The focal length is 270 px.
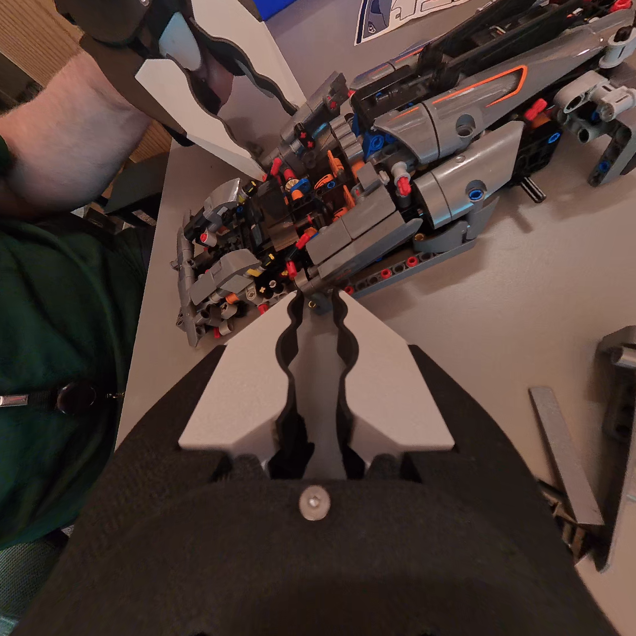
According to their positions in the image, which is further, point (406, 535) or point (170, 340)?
point (170, 340)

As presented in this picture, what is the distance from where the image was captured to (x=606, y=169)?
12.6cm

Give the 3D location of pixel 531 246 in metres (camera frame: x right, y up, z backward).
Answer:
(0.111, 0.037, -0.139)

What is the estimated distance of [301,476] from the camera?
0.493ft

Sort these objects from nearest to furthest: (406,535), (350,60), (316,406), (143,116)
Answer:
(406,535)
(316,406)
(350,60)
(143,116)

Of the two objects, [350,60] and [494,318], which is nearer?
[494,318]

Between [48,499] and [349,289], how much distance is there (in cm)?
32.0

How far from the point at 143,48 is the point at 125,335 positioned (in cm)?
24.1

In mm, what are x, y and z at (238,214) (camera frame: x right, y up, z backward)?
(-54, 70, -180)

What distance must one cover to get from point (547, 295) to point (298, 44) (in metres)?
0.347

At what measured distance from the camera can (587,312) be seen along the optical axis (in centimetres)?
12.2

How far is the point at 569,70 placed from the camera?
0.109m

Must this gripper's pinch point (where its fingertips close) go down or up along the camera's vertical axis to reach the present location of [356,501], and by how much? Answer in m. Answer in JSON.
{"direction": "down", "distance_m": 0.049}

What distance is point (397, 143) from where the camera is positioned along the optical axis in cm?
12.6

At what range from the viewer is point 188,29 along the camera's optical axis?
0.178 m

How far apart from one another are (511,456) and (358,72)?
300 millimetres

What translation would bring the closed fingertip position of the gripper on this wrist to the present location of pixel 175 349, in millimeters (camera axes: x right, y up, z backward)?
(-119, -41, -69)

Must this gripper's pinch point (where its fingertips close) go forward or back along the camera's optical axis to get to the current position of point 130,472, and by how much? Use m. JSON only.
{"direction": "back", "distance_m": 0.095}

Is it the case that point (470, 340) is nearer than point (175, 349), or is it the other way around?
point (470, 340)

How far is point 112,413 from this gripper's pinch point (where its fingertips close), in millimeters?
266

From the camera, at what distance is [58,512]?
25.0 centimetres

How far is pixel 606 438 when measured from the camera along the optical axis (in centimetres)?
10.8

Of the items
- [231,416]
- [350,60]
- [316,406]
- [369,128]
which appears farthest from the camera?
[350,60]

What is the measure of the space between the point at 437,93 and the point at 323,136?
0.070 m

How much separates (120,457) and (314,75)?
1.095 ft

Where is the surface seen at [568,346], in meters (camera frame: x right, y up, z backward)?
(0.114, -0.013, -0.121)

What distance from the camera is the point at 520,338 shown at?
0.129 metres
